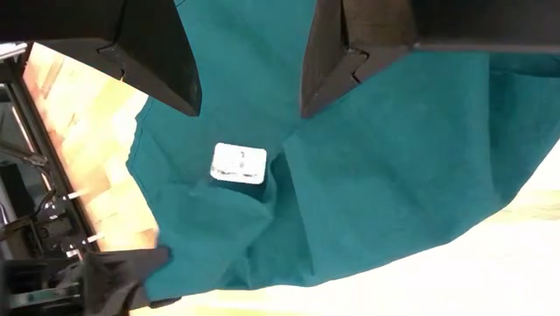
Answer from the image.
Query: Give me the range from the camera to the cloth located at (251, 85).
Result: Approximately 0.263 m.
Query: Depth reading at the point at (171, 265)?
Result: The point at (171, 265) sits about 0.265 m away.
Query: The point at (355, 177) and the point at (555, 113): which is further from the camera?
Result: That would be the point at (355, 177).
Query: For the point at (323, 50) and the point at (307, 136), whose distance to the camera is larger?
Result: The point at (307, 136), I'd say.
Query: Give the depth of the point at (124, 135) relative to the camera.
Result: Somewhere near 0.445 m.
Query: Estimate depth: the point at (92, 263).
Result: About 0.255 m.
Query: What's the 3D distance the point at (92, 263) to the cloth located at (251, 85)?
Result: Around 0.218 m.
